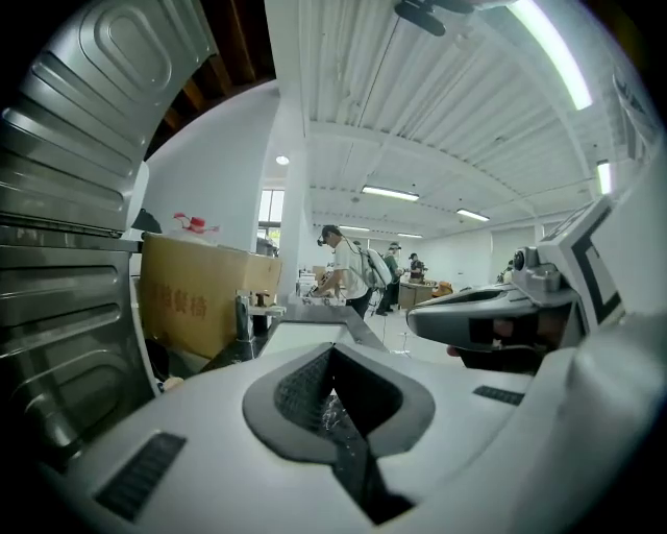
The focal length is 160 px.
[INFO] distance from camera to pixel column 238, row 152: 1.0 m.
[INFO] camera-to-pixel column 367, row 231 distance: 4.7 m.
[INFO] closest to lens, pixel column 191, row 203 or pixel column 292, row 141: Pixel column 191, row 203.
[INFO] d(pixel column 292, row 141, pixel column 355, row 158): 1.2 m.
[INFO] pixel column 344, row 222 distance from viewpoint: 4.6 m.
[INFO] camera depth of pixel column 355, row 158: 2.4 m.
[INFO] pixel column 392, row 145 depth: 1.7 m.
